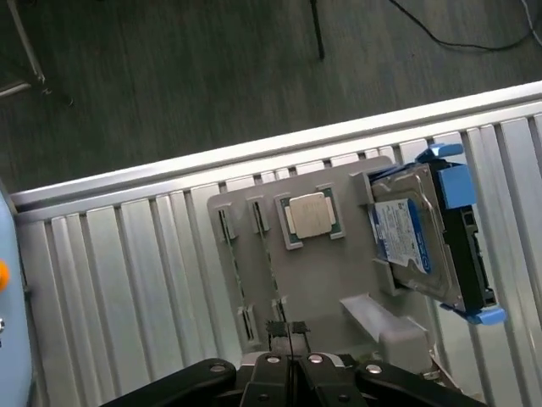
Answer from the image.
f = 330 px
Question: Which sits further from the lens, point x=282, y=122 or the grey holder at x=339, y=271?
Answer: point x=282, y=122

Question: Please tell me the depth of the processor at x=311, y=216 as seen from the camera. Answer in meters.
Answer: 0.349

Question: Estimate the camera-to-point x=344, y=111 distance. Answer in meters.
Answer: 1.230

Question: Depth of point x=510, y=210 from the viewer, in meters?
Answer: 0.374

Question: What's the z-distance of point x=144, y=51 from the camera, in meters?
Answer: 1.230

